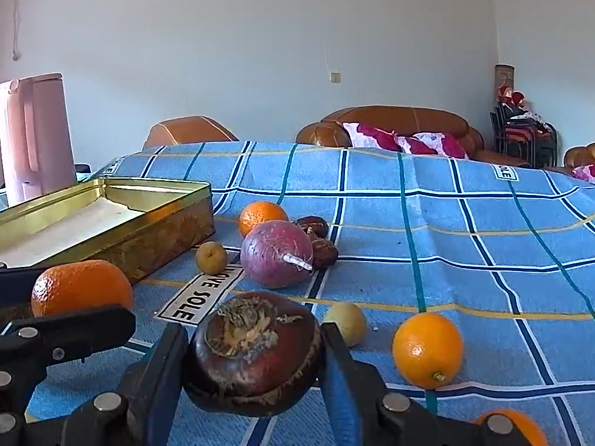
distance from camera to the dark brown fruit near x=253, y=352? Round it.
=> 10 centimetres
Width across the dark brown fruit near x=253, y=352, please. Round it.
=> 4 centimetres
